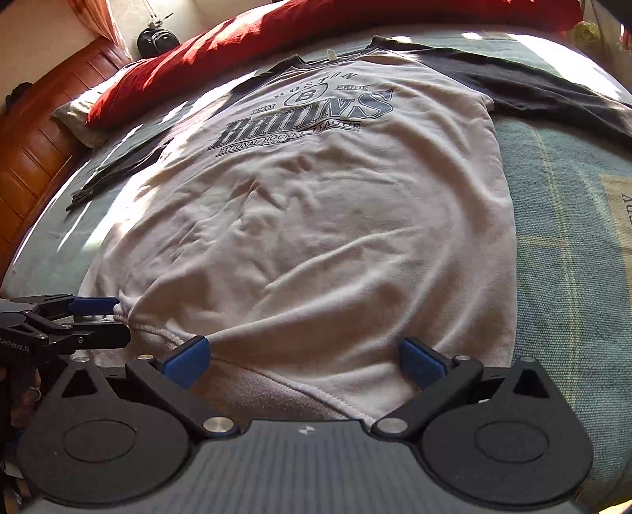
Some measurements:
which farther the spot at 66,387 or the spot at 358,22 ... the spot at 358,22
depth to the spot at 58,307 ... 21.6 centimetres
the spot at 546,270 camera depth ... 13.1 centimetres
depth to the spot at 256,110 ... 36.6 centimetres
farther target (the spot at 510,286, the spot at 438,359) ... the spot at 510,286
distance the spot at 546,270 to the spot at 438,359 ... 10.7 centimetres
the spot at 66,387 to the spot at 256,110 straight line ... 40.2 centimetres
